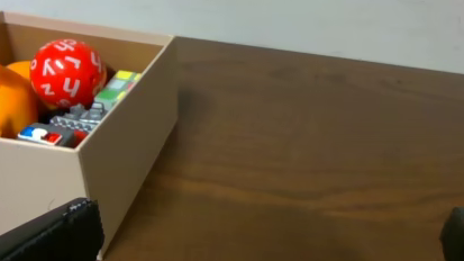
Prompt: Is the ball at [67, 71] on the left or right of the gripper as seen in the photo?
A) left
B) right
Response: A) left

